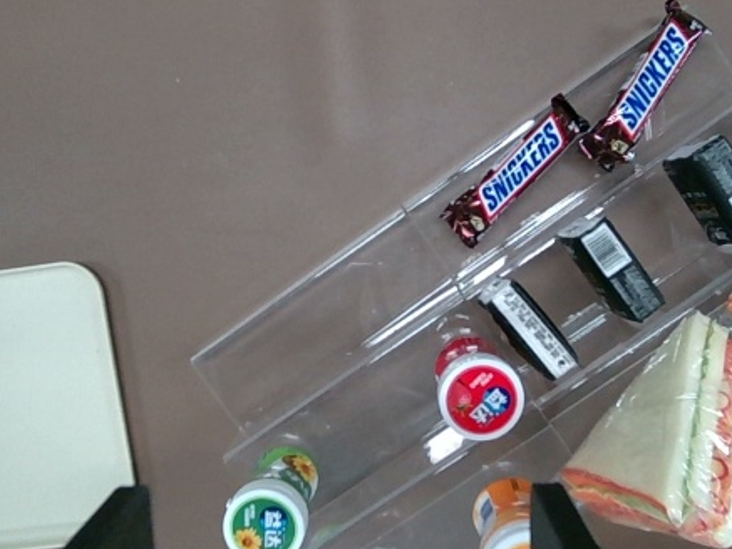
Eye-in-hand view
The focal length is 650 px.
Query: Report the depth difference of the surface at [263, 64] with respect to the surface at [637, 317]. Use centimeters. No need to be exact. Digits only.
Result: 15
Query: Is the surface at [245, 526] more than 20 cm from where the picture was taken?
Result: yep
Query: Where along the depth axis is the surface at [722, 15], counting from the camera in centimeters? No need to be exact. Digits only.
Result: 54
Query: what's the real distance the surface at [250, 441] to the surface at [525, 223]
Use centimeters. No need to be exact. Digits only.
Result: 32
Query: Looking at this photo, what's the depth of the surface at [402, 213] in centimeters? No need to be exact. Digits only.
Result: 58
